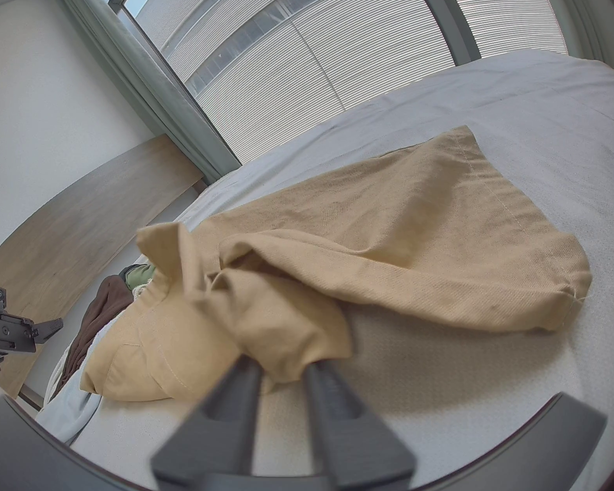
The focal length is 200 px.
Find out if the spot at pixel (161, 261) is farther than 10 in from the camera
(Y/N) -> N
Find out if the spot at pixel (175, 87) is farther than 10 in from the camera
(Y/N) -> Y
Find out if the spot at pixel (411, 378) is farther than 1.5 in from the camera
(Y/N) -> Y
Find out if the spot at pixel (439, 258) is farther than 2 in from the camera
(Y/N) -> Y
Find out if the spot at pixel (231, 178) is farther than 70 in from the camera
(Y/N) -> N
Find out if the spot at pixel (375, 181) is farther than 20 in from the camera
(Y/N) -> N
